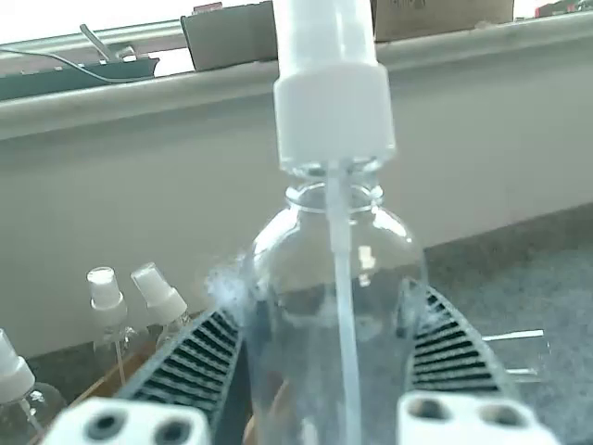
Who's farther from the camera here, pixel (504,139) or the bottle near (334,307)? Tell me briefly.
Answer:
Pixel (504,139) sits farther back.
Which is the far one, pixel (400,212) or pixel (52,128)? Tell me briefly.
Answer:
Pixel (400,212) lies farther out.
Straight-line distance, the bottle near (334,307) to pixel (69,360)? Tell me briefly.
Answer:
I'd say 49.1 centimeters.
